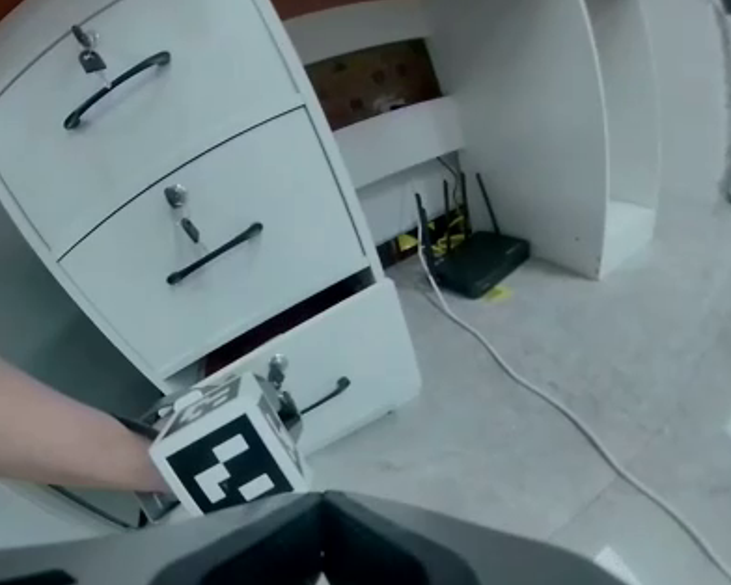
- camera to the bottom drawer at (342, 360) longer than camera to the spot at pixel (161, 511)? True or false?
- True
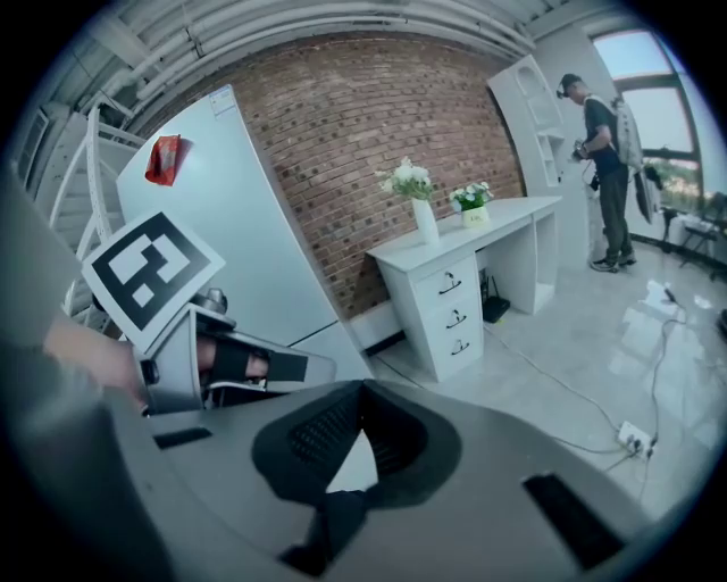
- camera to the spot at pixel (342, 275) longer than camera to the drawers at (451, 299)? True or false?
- True
